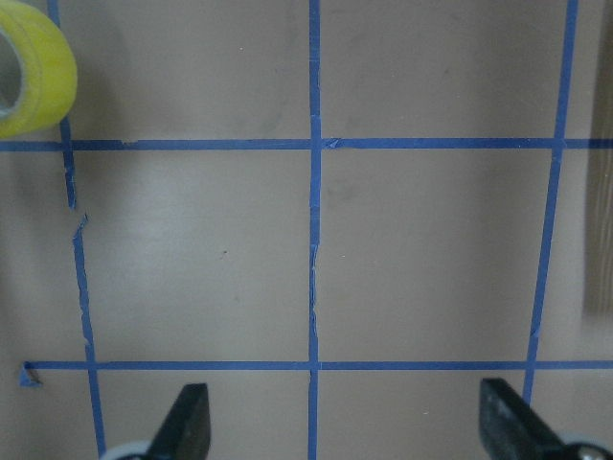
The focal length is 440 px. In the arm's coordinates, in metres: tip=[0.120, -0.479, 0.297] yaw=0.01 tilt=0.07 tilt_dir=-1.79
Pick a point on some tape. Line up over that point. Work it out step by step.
Tape: pixel (45, 72)
Going straight down, the gripper lands at: (325, 240)
Error right in the image ≈ -0.223 m
Error up in the image ≈ 0.155 m
Image right, in the arm's axes = (cos(yaw), sin(yaw)) = (cos(0.01), sin(0.01)) = (1.000, 0.010)
Image up, in the arm's axes = (-sin(yaw), cos(yaw)) = (-0.010, 1.000)
Move = error right · image right + error up · image up = -0.223 · (1.000, 0.010) + 0.155 · (-0.010, 1.000) = (-0.225, 0.153) m
Goal = tip + move = (0.120, -0.479) + (-0.225, 0.153) = (-0.105, -0.326) m
Length of the move = √((-0.225)² + 0.153²) = 0.272 m
Lined up to begin with (within 0.02 m)? 0.272 ≥ 0.02, so no
